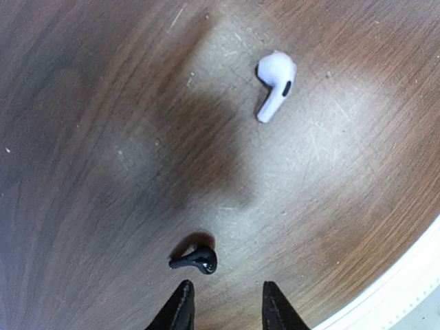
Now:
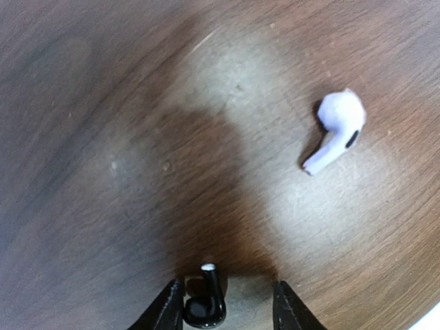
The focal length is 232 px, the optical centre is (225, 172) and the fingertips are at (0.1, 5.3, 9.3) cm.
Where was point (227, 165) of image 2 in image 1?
[200, 130]
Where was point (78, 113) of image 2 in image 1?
[84, 122]
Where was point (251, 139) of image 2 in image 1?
[212, 106]
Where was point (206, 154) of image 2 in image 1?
[183, 126]
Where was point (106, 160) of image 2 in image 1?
[113, 150]
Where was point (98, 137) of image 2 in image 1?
[104, 136]
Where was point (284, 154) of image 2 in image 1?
[240, 112]
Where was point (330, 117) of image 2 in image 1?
[266, 76]
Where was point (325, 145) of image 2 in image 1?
[268, 98]
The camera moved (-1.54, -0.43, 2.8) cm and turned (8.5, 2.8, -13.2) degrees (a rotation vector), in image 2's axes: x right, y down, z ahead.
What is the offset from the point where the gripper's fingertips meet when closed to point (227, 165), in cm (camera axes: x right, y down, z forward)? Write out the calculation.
Match in image 1: (200, 130)
Lens distortion: small
With the camera's turn undone = (200, 130) rotated by (-8.5, -2.8, 13.2) degrees = (195, 159)
Parallax in x = 195 - 227 = -32 px
Pixels from centre = 195 - 225 = -30 px
Depth = (focal length · move right - pixels from centre · move ahead) / parallax = (232 · (-1.54) - (-30) · 2.8) / (-32) = (-357.28 - (-84)) / (-32) = -273.28 / (-32) = 8.5 cm
Right of the camera = (x - centre x) · depth / focal length = (227 - 225) · 8.5 / 232 = 0.1 cm
Down from the camera = (y - centre y) · depth / focal length = (165 - 172) · 8.5 / 232 = -0.3 cm
Offset = (right, down, depth) - fingertips = (0.1, -0.3, 8.5) - (0.1, 5.3, 9.3) = (0.0, -5.6, -0.8) cm
Between the fingers? no
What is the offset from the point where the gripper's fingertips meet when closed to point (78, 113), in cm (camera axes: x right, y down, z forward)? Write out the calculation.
Match in image 1: (84, 122)
Lens distortion: too large to triangulate
Depth ≈ 7.8 cm
Right of the camera ≈ -5.9 cm
Down from the camera ≈ -2.4 cm
Offset = (right, down, depth) - fingertips = (-5.9, -2.4, 7.8) - (0.1, 5.3, 9.3) = (-6.0, -7.7, -1.5) cm
Between the fingers? no
